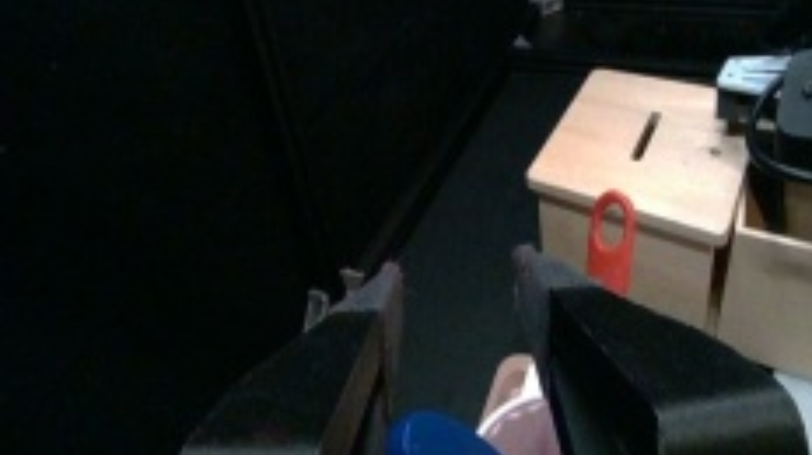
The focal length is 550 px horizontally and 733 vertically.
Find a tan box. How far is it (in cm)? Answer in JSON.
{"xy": [656, 141], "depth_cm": 41.1}
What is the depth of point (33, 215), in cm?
28.0
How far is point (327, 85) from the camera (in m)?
0.461
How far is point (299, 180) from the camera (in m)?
0.431
